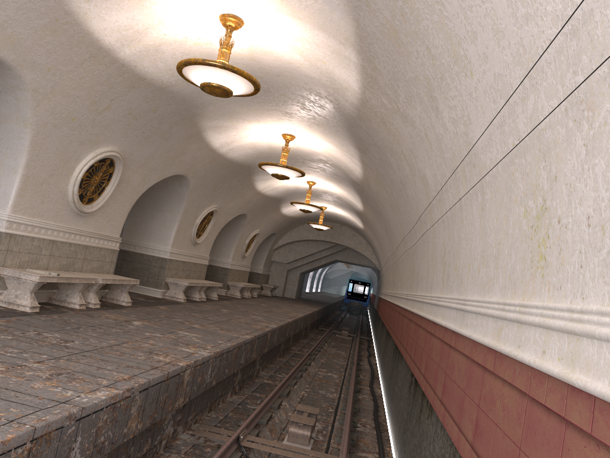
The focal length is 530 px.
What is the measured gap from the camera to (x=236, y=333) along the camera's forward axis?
907cm

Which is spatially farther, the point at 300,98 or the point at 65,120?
the point at 300,98

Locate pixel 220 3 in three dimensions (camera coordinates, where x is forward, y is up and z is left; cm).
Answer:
(600, 256, 96)

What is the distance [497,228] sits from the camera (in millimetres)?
3045

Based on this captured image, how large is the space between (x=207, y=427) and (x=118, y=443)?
2551 mm

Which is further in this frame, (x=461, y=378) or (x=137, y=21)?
(x=137, y=21)

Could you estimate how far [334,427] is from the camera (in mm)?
8223

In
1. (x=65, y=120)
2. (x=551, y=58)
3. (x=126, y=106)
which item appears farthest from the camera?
(x=126, y=106)

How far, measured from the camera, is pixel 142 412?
4655 millimetres

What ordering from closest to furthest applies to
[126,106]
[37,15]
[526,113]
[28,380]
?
[526,113] → [28,380] → [37,15] → [126,106]

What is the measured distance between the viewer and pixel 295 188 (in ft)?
55.9

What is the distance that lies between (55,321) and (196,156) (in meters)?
5.34

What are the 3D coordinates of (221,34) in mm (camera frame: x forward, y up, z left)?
(6781, 2496, 1074)

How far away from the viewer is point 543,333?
2075 millimetres

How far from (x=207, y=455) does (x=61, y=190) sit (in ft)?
15.1

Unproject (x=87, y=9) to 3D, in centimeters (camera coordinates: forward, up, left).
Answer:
(586, 243, 241)

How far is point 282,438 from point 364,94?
16.0 feet

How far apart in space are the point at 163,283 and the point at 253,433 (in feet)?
22.7

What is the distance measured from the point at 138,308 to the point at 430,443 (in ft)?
22.0

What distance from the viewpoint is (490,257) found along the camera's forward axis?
3169 mm

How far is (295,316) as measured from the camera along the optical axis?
50.2 feet

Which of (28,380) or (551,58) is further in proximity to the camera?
(28,380)

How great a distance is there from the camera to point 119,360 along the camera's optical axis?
5.22 meters
